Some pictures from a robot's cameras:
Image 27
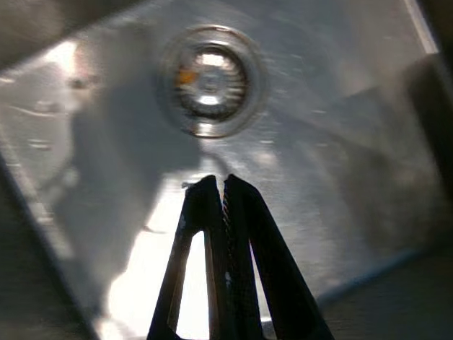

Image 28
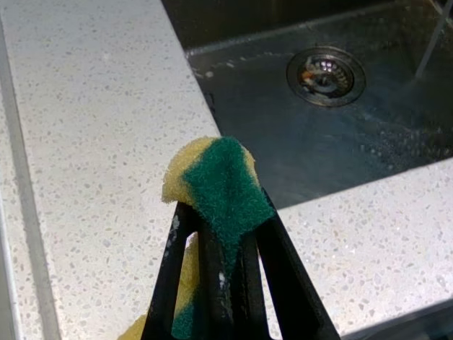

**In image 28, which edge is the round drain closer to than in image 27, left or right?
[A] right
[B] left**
A

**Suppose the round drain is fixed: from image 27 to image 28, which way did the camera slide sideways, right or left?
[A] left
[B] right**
A

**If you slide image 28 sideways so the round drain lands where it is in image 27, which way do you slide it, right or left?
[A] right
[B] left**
B

